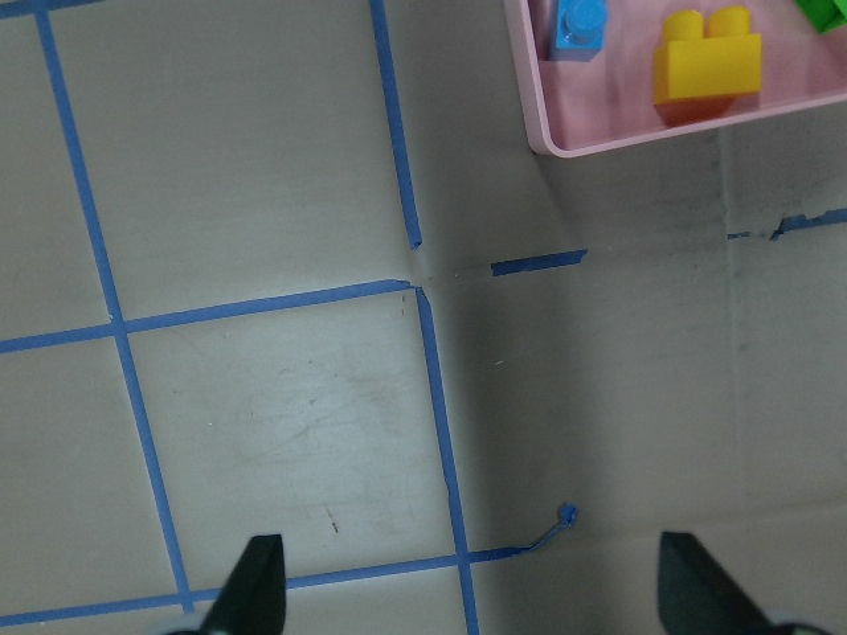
Q: The blue block at pixel (580, 20): still ahead of the fingertips after they advance 0.38 metres in the direction they face?
A: no
Q: In the wrist-mounted camera's frame, is an up or a down shift needed to point at the yellow block at pixel (695, 66)?
A: up
Q: Test item: indicate whether the yellow block at pixel (695, 66) is located left or right of the gripper.
A: right
